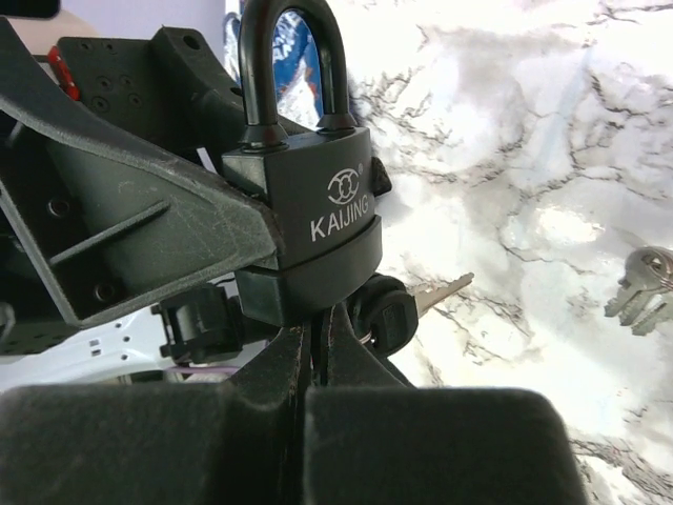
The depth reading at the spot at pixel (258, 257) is 0.103 m.
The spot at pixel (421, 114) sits 0.289 m from the camera.
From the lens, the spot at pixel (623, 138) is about 0.187 m away.
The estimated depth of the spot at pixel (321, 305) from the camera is 0.120 m.
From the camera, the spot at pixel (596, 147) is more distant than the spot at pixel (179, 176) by 0.092 m.
